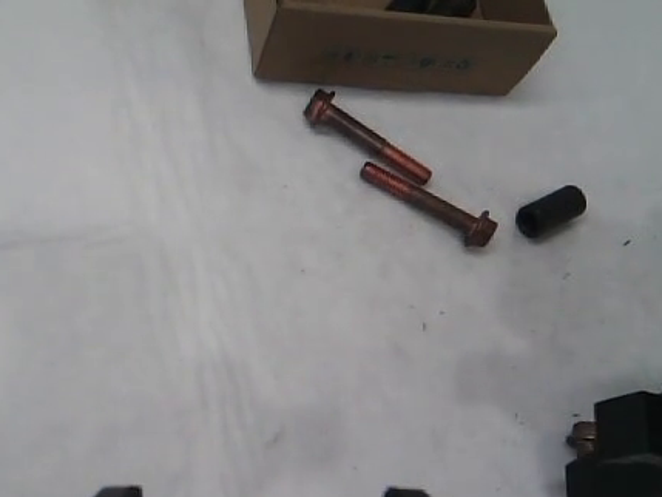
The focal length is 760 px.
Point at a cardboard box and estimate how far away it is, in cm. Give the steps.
Location: (326, 42)
Endpoints: (250, 47), (547, 47)
Size in the image = 547 - 250 = 297 px
True size ≈ 15.3 cm
Depth = focal length * true size / size in the image = 760 * 15.3 / 297 = 39.2 cm
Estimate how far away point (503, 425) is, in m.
0.366
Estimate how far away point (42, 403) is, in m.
0.317
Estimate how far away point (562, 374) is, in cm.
38.4
